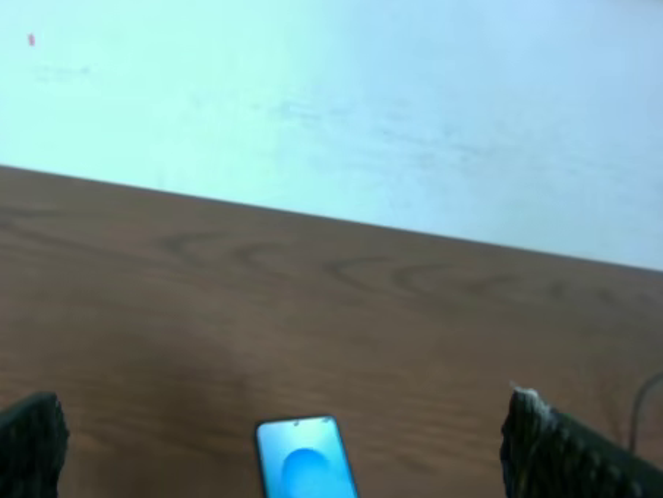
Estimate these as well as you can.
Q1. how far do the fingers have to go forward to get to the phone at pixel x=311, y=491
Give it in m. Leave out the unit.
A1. 0.19

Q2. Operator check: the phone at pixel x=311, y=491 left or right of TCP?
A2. right

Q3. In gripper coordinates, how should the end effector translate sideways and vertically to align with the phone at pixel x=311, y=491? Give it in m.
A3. 0.01 to the right; 0.27 down

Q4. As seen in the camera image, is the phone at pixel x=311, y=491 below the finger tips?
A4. yes

